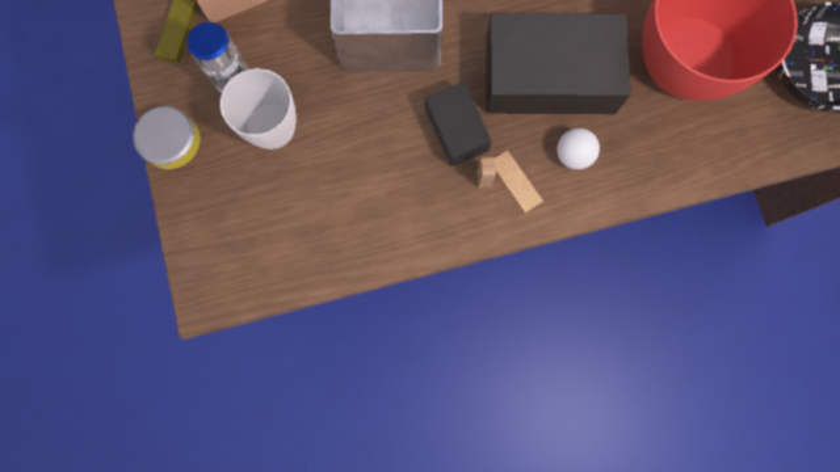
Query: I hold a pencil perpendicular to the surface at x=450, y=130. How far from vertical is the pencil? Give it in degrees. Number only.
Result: 0
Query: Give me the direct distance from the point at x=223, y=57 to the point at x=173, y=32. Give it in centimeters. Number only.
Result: 17.7
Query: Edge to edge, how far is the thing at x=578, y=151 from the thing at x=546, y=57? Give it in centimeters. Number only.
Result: 3.4
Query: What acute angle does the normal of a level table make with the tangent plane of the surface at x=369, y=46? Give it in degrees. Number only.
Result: 0
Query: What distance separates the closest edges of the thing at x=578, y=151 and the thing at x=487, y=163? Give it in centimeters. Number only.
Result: 9.5
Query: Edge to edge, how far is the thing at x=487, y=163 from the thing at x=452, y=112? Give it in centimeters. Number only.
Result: 2.0
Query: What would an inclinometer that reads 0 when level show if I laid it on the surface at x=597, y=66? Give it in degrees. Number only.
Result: 0
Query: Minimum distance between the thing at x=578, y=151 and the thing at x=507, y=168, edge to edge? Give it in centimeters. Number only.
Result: 5.2
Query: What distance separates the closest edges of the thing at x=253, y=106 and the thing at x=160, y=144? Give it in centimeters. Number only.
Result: 6.2
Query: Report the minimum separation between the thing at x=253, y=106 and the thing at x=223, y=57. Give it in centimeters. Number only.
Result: 1.7
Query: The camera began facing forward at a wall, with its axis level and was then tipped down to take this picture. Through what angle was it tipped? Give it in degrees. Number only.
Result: 79
